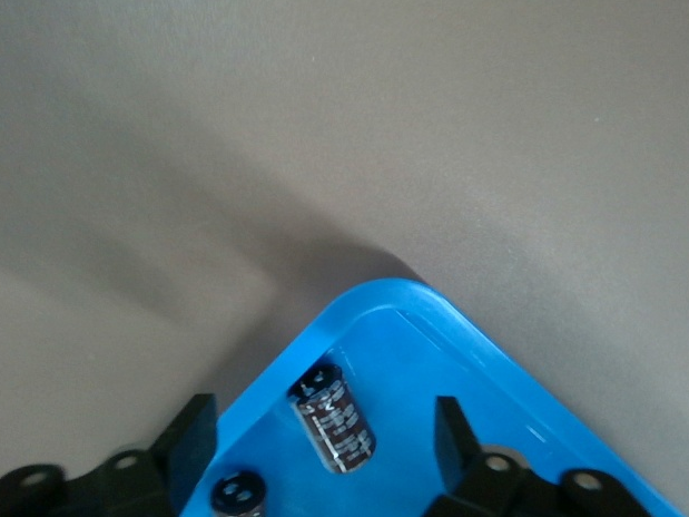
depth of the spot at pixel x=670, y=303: 22.6 centimeters
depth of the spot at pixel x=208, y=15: 17.9 centimeters
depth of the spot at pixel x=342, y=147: 19.7 centimeters
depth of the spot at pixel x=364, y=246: 21.0 centimeters
